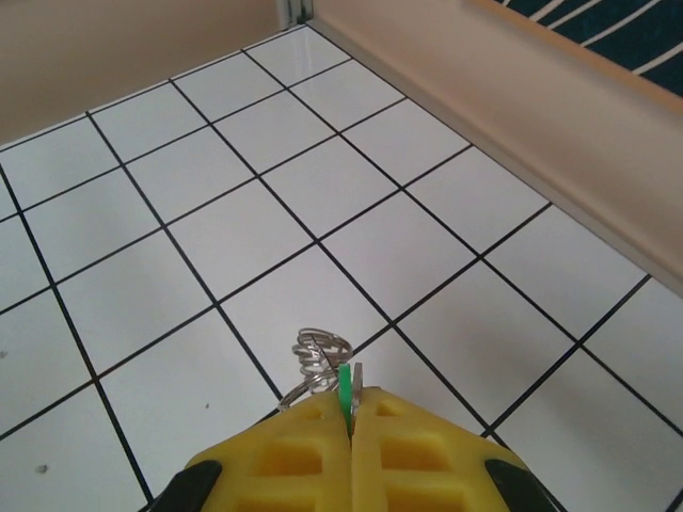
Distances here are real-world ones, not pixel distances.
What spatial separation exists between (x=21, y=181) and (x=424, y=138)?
40.9cm

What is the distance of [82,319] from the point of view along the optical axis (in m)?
0.332

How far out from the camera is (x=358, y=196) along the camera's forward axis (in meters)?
0.400

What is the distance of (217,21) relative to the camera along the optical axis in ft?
1.846

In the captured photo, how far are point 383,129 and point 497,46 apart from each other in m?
0.133

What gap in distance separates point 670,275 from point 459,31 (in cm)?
30.3

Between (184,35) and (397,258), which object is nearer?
(397,258)

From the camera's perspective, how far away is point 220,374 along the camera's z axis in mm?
307

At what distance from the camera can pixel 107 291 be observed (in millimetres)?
346

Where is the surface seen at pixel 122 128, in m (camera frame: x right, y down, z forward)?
(-0.239, -0.144, 0.456)

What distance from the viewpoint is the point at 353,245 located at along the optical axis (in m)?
0.369

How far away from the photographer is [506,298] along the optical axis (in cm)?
34.0

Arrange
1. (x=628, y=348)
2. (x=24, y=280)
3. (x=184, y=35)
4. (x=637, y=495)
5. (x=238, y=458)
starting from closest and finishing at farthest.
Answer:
(x=238, y=458) < (x=637, y=495) < (x=628, y=348) < (x=24, y=280) < (x=184, y=35)

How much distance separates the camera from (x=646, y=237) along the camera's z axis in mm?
363

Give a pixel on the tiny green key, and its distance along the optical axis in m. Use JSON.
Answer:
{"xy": [346, 387], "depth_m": 0.088}

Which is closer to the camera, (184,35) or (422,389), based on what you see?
(422,389)

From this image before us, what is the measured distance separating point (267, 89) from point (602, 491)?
485mm

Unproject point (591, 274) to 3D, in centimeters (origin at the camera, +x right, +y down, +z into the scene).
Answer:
(21.0, 1.2, 35.1)
